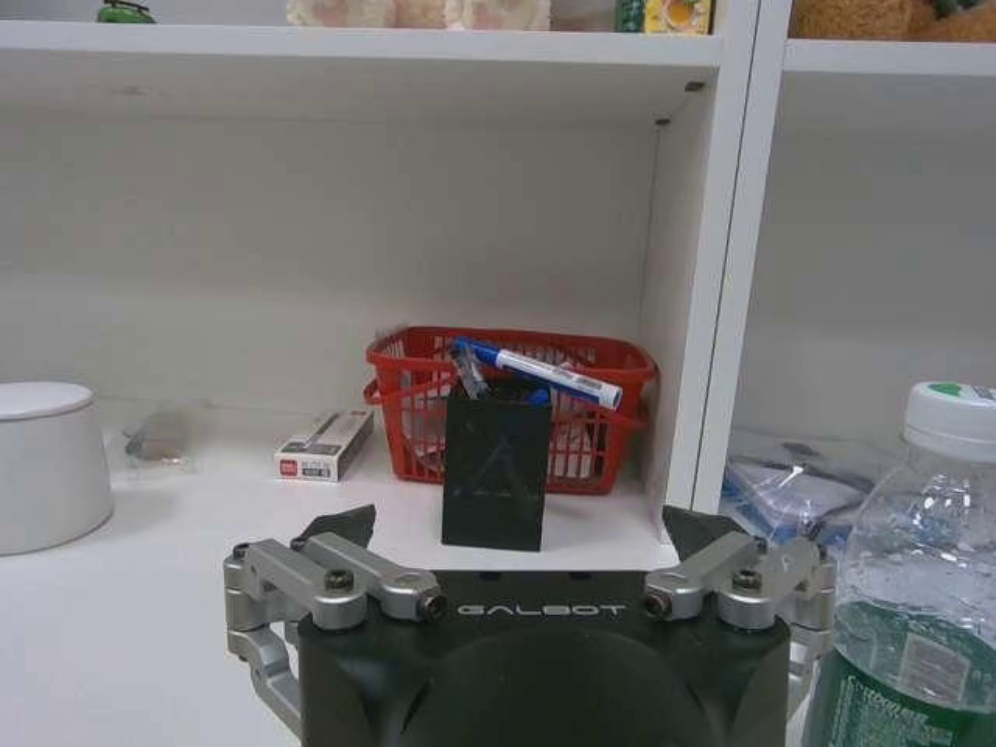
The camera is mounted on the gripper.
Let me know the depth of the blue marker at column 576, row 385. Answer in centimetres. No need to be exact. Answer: Around 44 centimetres.
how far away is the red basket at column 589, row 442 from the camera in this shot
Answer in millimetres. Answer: I'd say 511 millimetres.
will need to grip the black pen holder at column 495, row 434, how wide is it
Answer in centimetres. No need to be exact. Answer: Looks like 7 centimetres.
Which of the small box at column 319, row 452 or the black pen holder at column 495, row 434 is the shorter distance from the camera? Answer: The black pen holder, I think.
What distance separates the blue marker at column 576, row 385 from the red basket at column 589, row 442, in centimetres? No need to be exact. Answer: That's roughly 9 centimetres.
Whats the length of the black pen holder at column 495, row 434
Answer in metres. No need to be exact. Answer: I'd guess 0.12 metres.
